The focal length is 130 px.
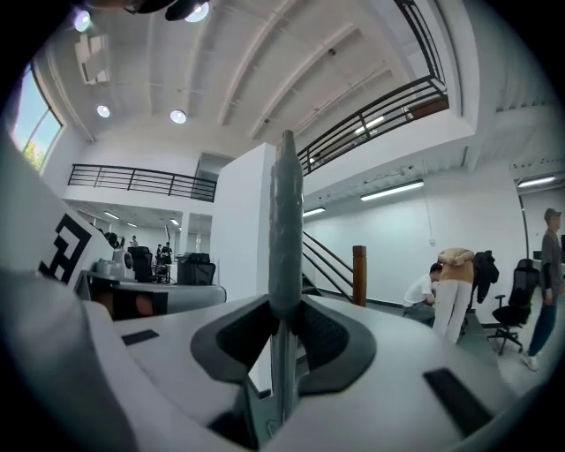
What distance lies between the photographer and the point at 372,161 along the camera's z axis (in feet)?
5.14

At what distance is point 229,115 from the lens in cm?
382.9

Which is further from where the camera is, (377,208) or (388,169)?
(377,208)

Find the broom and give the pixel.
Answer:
[286,213]

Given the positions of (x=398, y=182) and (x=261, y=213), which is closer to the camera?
(x=261, y=213)

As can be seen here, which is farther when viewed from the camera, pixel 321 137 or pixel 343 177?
pixel 321 137

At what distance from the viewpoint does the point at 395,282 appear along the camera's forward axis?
6.879ft

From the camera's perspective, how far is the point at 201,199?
4.13 metres

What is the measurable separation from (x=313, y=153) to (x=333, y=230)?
2065mm

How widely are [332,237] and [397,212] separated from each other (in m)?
1.75

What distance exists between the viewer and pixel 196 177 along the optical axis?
3.84m

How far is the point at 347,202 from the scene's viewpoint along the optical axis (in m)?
3.20

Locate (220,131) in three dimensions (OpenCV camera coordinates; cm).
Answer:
(-268.9, -397.4, 437.7)

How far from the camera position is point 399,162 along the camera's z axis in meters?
1.35

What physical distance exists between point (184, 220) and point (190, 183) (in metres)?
1.29

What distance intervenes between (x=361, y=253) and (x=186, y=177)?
5203 mm

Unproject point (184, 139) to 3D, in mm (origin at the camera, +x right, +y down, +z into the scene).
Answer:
(-3734, -3270, 3656)

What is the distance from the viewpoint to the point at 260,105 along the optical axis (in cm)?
354.8
